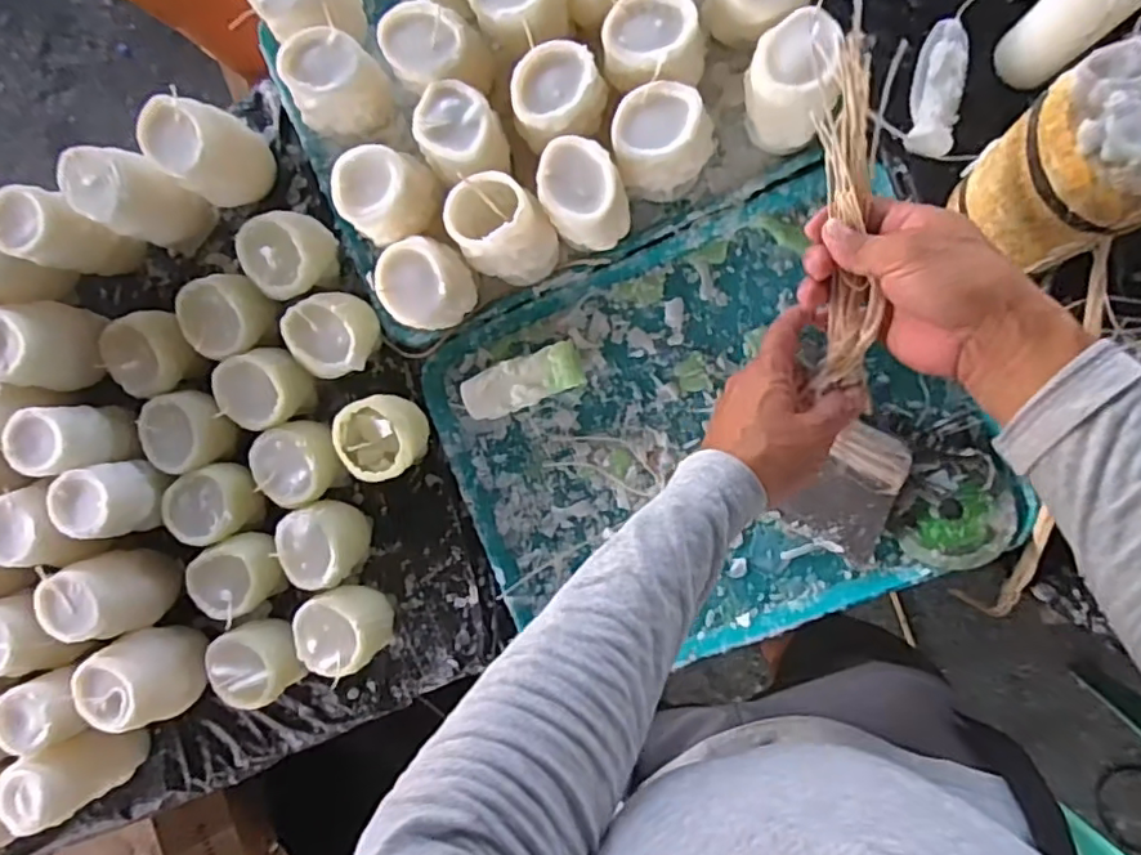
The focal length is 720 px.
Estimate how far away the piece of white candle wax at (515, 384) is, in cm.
63.1
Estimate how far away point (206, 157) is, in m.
0.59
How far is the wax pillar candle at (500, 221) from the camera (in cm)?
58.4
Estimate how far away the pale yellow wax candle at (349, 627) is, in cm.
63.8
